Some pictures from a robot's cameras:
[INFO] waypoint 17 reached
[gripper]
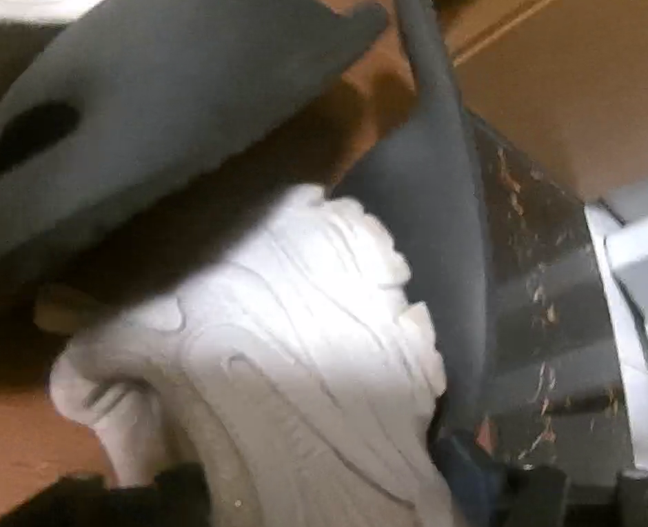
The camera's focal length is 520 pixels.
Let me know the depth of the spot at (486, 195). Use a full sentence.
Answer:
As far as I can tell, the spot at (486, 195) is 39.9 centimetres from the camera.
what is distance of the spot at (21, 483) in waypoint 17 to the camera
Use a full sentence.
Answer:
Seen from the camera, the spot at (21, 483) in waypoint 17 lies at a depth of 13.3 centimetres.
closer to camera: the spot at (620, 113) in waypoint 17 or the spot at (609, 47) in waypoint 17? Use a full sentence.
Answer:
Out of the spot at (620, 113) in waypoint 17 and the spot at (609, 47) in waypoint 17, closest to the camera is the spot at (609, 47) in waypoint 17.
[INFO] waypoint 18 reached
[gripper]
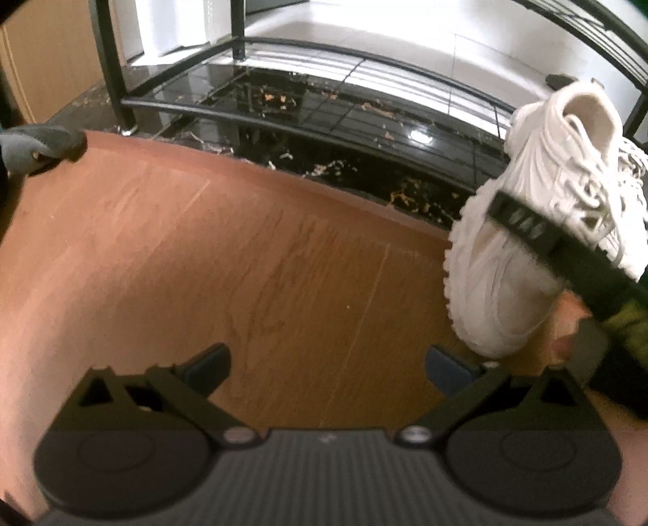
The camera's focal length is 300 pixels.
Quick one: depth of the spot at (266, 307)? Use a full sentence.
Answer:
Relative to the camera, the spot at (266, 307) sits at a depth of 22.0 centimetres.
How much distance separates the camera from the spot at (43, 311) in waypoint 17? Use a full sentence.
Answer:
Seen from the camera, the spot at (43, 311) in waypoint 17 lies at a depth of 13.6 centimetres.
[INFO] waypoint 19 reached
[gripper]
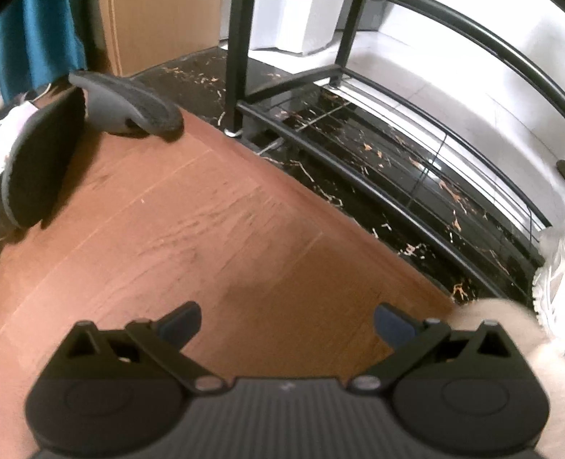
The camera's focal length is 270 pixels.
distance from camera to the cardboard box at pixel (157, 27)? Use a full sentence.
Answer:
The estimated depth of the cardboard box at pixel (157, 27) from the camera is 43.0 centimetres.
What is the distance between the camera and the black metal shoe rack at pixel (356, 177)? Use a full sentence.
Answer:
The camera sees the black metal shoe rack at pixel (356, 177) at a depth of 28.6 centimetres.
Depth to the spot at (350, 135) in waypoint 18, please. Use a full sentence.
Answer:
From where the picture was taken, the spot at (350, 135) in waypoint 18 is about 34.5 centimetres away.
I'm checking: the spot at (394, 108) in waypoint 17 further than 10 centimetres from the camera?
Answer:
yes
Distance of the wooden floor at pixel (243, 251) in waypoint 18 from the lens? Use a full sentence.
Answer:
Looking through the camera, the wooden floor at pixel (243, 251) in waypoint 18 is about 24.3 centimetres away.
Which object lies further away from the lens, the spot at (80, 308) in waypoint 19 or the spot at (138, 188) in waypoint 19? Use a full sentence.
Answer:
Between the spot at (80, 308) in waypoint 19 and the spot at (138, 188) in waypoint 19, the object deeper in the scene is the spot at (138, 188) in waypoint 19.
